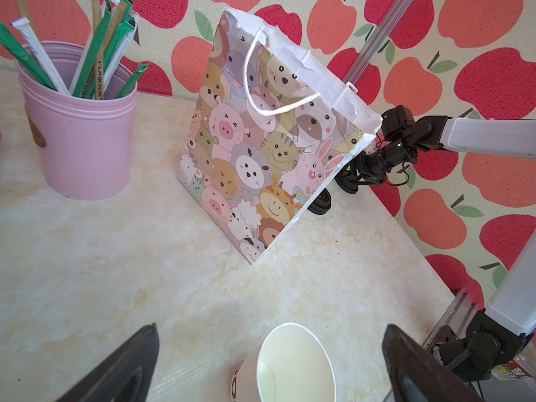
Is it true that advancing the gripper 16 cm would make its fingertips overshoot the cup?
yes
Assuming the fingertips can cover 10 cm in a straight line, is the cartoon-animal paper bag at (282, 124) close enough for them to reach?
no
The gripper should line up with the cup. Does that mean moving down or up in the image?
down
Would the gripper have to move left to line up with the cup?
no
